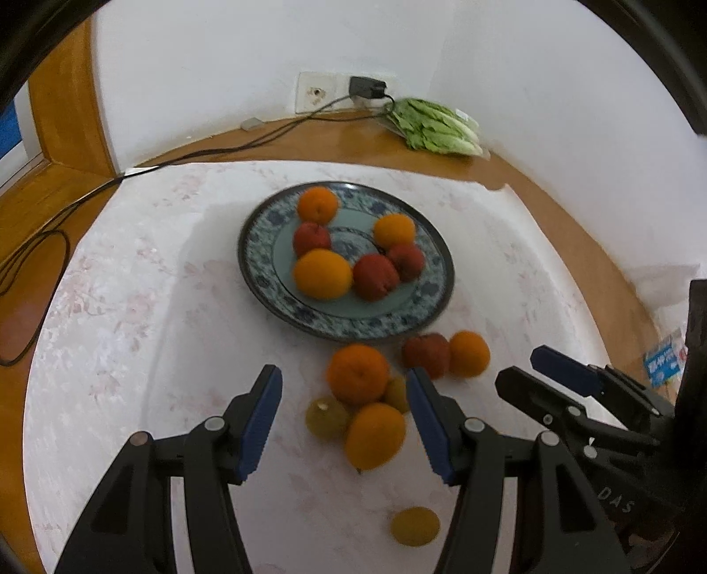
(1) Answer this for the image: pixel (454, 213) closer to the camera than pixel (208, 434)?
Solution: No
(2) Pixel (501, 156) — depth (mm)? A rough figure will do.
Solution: About 524 mm
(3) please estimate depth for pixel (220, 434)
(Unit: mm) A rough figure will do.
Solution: About 67 mm
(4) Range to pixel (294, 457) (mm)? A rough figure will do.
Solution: About 134 mm
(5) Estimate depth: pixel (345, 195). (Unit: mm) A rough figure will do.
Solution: About 258 mm
